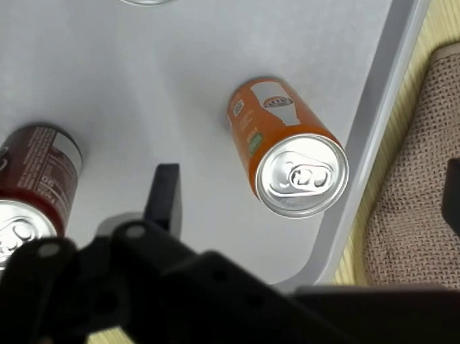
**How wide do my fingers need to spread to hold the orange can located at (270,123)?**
5.4 cm

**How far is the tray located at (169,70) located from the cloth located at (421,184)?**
20.7 cm

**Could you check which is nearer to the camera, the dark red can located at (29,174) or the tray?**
the dark red can

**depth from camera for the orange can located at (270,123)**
28.3 cm

